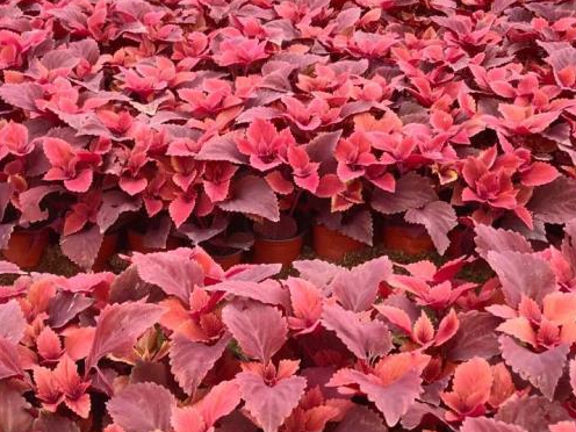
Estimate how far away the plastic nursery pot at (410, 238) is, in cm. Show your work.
Edges: (381, 238), (433, 245)
Real size ~ 17.0 cm
Size in the image = sqrt((433 - 381)**2 + (245 - 238)**2) = 52 px
Focal length ~ 830 px
Depth = focal length * real size / size in the image = 830 * 17.0 / 52 = 271.3 cm
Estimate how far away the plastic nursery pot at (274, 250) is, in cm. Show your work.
Edges: (253, 254), (301, 250)
Real size ~ 15.7 cm
Size in the image = sqrt((301 - 253)**2 + (254 - 250)**2) = 48 px
Depth = focal length * real size / size in the image = 830 * 15.7 / 48 = 271.5 cm
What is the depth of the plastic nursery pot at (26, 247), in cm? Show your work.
Edges: (3, 250), (46, 250)
Real size ~ 13.8 cm
Size in the image = 46 - 3 = 43 px
Depth = focal length * real size / size in the image = 830 * 13.8 / 43 = 266.4 cm
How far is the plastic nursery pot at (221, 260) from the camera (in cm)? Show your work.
Edges: (204, 251), (242, 252)
Real size ~ 12.0 cm
Size in the image = sqrt((242 - 204)**2 + (252 - 251)**2) = 38 px
Depth = focal length * real size / size in the image = 830 * 12.0 / 38 = 262.1 cm
